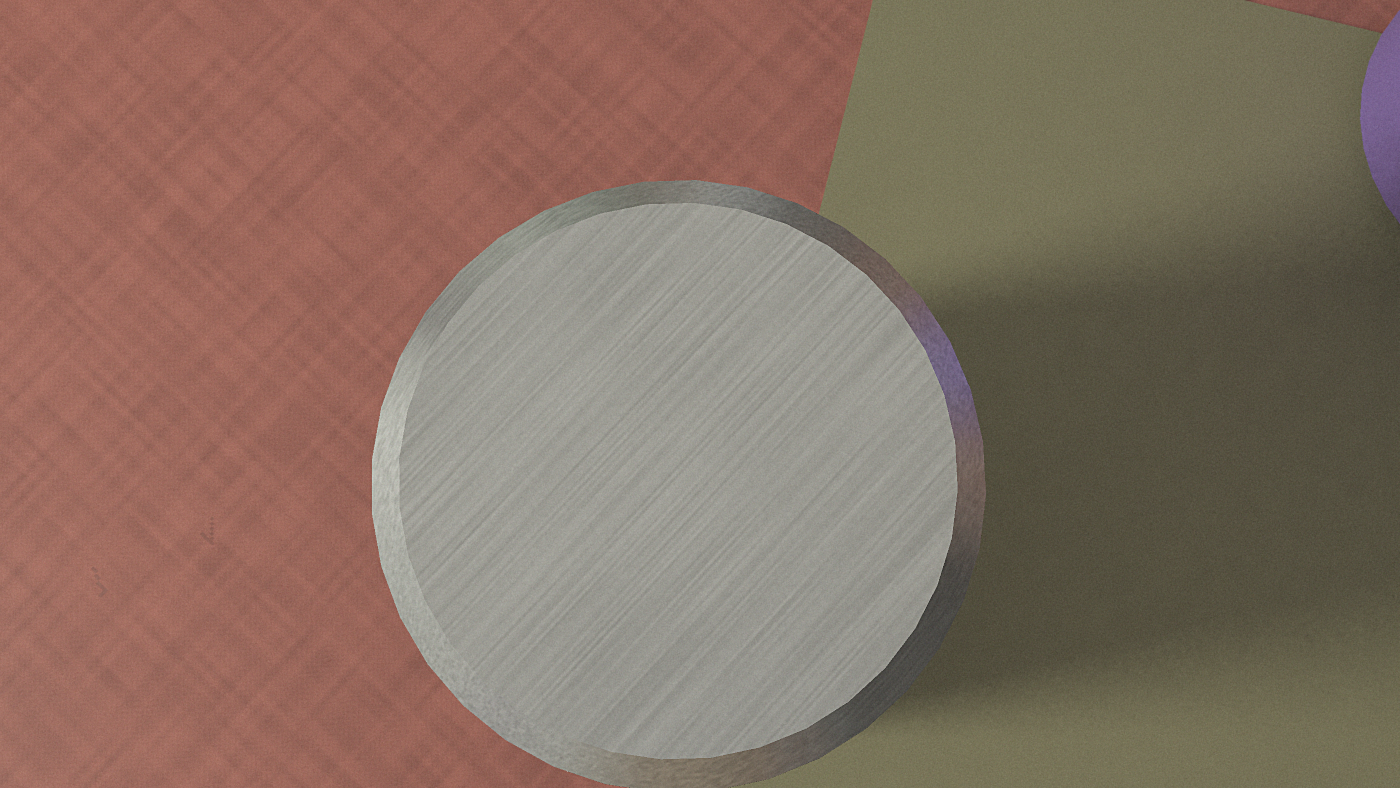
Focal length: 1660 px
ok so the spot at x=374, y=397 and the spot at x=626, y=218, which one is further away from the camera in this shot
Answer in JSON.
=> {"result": "spot at x=374, y=397"}
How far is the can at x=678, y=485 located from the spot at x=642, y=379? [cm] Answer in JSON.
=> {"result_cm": 1.3}
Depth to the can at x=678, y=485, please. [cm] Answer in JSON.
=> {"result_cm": 19.6}
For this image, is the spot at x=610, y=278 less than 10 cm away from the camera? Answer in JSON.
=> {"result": false}
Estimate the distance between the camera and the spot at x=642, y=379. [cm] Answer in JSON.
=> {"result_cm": 19.8}
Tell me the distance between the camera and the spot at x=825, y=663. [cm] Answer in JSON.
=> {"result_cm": 19.2}
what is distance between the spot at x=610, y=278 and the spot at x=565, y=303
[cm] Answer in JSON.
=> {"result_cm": 0.6}
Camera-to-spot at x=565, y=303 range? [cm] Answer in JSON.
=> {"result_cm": 19.9}
